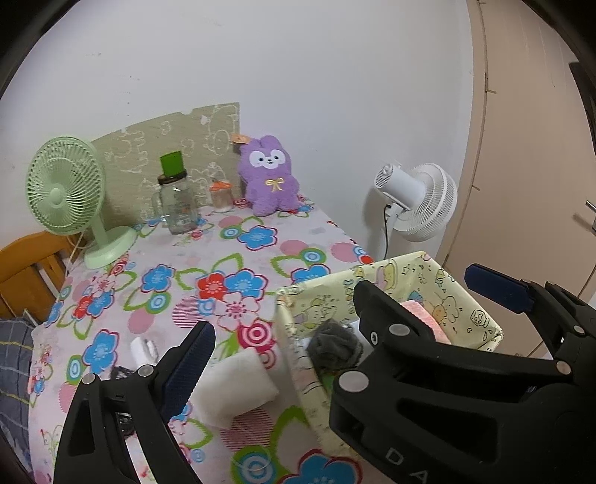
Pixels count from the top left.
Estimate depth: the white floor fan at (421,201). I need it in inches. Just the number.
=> 25.4
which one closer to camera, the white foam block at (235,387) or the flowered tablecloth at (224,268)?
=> white foam block
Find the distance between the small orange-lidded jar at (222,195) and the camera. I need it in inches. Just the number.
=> 21.0
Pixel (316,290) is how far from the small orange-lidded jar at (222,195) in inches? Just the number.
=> 16.6
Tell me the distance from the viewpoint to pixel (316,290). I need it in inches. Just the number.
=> 8.7
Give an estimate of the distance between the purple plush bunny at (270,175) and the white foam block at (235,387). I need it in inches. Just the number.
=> 18.0
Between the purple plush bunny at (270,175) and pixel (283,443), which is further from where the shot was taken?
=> purple plush bunny at (270,175)
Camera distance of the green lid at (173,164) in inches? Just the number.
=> 15.8
